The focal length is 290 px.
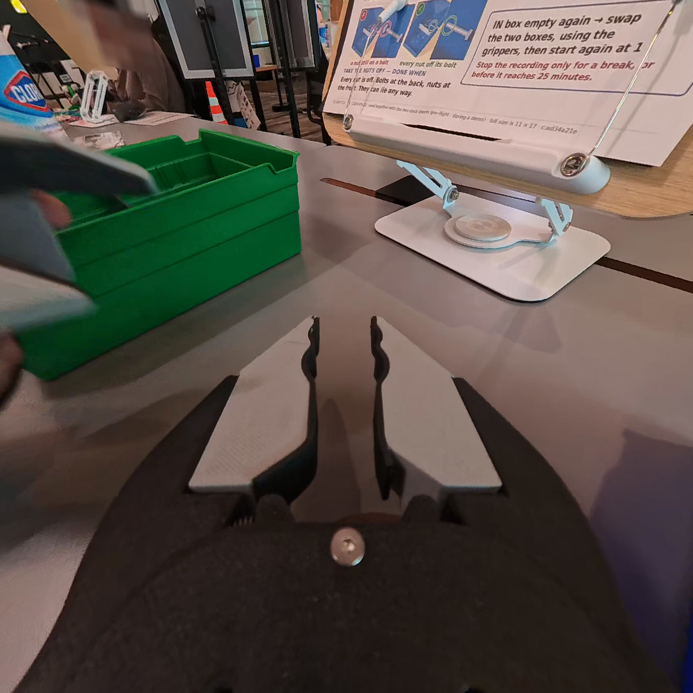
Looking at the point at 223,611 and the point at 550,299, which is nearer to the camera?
the point at 223,611

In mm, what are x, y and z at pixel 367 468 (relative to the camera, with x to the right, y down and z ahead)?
(13, 73, 174)

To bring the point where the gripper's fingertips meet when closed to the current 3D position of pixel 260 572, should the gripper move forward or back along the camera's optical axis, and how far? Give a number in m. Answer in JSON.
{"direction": "back", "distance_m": 0.106}

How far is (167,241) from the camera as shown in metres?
0.236

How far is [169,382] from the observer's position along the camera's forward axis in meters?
0.228

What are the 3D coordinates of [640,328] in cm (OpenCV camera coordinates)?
(23.6, -1.4, 23.4)

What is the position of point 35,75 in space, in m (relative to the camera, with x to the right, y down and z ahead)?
(-4.787, -4.160, 4.471)

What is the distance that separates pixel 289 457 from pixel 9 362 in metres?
0.160

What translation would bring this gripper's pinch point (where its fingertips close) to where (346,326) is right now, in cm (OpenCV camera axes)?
(0.1, -0.3, 10.5)

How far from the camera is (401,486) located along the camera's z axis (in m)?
0.072

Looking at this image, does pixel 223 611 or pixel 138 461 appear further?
pixel 138 461

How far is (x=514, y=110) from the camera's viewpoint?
188 millimetres

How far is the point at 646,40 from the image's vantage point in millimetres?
150

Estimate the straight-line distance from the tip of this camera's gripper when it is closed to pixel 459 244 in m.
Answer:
0.246

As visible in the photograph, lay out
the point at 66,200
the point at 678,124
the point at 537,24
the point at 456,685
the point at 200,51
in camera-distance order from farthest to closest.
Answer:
the point at 200,51 → the point at 66,200 → the point at 537,24 → the point at 678,124 → the point at 456,685

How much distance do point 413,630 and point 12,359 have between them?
0.643 ft

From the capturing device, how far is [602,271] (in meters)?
0.287

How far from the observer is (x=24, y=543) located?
0.159 m

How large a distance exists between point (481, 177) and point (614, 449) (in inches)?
7.80

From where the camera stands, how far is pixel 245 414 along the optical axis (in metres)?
0.081

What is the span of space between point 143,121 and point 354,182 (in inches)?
42.30

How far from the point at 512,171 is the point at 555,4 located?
93 millimetres

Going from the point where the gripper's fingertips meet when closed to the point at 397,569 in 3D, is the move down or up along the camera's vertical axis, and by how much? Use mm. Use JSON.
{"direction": "down", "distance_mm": 50}

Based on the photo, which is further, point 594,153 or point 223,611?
point 594,153

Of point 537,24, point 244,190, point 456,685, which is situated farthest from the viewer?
point 244,190

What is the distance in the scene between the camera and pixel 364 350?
23.7cm

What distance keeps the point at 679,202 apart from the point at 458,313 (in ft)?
0.455
